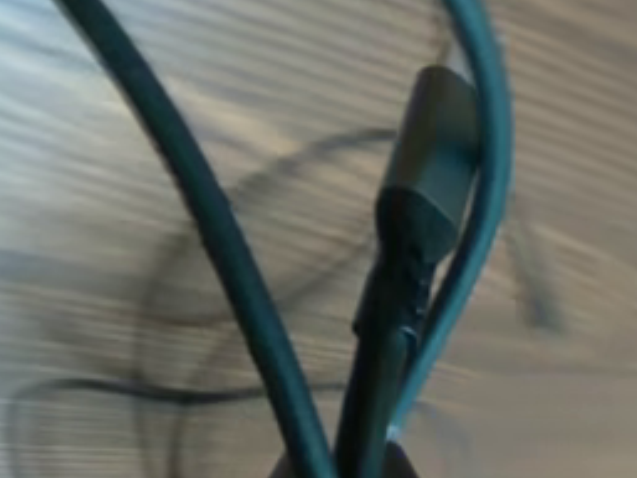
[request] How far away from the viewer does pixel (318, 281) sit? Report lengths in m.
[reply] 0.357
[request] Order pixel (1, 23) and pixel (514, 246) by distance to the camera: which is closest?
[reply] pixel (1, 23)
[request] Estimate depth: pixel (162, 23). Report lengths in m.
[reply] 0.269
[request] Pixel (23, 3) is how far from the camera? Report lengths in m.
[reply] 0.241
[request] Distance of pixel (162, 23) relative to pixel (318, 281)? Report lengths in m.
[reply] 0.136
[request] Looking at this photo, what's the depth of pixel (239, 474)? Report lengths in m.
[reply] 0.374
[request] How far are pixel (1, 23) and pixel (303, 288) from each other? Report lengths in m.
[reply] 0.167
